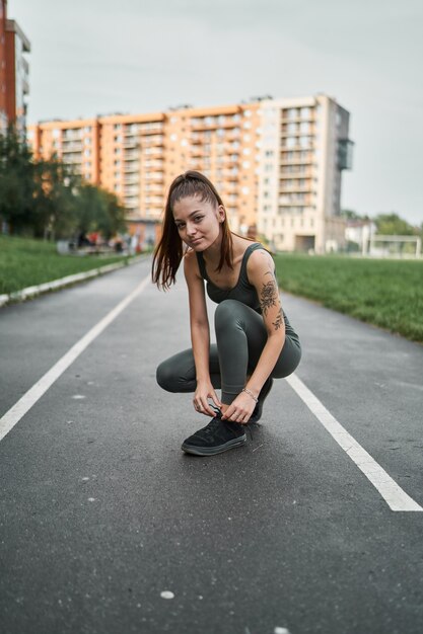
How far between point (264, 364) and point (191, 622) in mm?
1699

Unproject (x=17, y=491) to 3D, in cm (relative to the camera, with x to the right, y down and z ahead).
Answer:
(-94, 85, 316)

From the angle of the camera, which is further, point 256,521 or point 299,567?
point 256,521

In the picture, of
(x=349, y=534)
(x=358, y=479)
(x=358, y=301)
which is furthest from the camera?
(x=358, y=301)

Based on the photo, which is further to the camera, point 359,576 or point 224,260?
point 224,260

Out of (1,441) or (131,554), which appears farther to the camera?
(1,441)

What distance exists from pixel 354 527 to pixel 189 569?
0.81 metres

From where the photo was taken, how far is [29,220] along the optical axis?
41594 millimetres

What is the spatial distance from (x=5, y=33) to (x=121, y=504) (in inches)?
2638

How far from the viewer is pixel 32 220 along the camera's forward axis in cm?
4138

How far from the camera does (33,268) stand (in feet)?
63.2

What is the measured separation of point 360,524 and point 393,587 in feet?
1.83

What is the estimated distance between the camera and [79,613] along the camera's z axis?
2078 millimetres

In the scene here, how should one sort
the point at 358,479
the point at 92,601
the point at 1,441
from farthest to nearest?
the point at 1,441
the point at 358,479
the point at 92,601

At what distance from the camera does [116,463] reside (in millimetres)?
3607

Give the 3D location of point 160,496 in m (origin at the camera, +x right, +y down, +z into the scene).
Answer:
(-0.24, 0.86, 3.11)

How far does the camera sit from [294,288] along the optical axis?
17.5 m

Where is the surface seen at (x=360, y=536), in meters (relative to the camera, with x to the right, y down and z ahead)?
(0.62, 0.91, 2.69)

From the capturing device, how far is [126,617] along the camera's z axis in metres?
2.06

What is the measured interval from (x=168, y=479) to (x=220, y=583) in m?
1.12

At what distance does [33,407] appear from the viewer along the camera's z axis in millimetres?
4848

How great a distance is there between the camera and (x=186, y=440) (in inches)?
148

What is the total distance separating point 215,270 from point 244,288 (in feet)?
0.66
